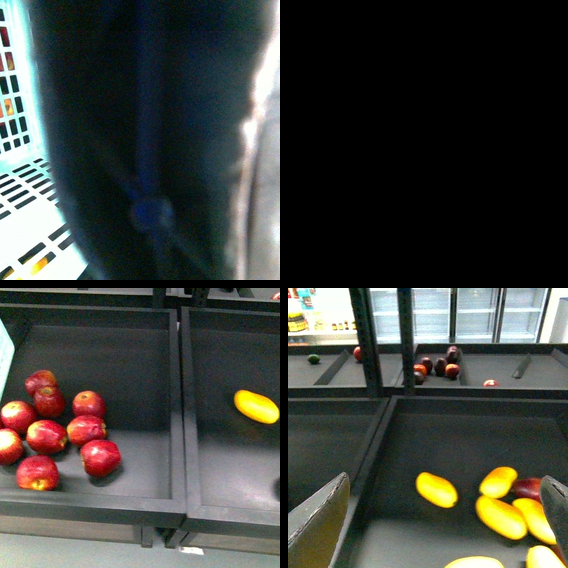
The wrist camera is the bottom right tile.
(1) Along the viewing direction, how far away is pixel (340, 479) (centimetres)?
Solution: 9.1 centimeters
(2) I want to know how far pixel (371, 343) is from the camera. I need it in centimetres.
Solution: 80.8 centimeters
(3) From where this photo was taken, how far away is pixel (329, 527) (centimetres)?
Solution: 8.1 centimeters
(4) Not the pixel distance, the real one: how far is pixel (303, 558) from pixel (340, 479) (centimetres)?
Solution: 2.9 centimeters
(5) please estimate depth for pixel (303, 558)
I need it in centimetres.
Solution: 6.8 centimeters
(6) From this vantage point, how far off is pixel (395, 551) (centimetres)?
Solution: 48.8 centimeters
(7) Relative to the camera, is pixel (481, 484) nearer than pixel (424, 554)?
Solution: no
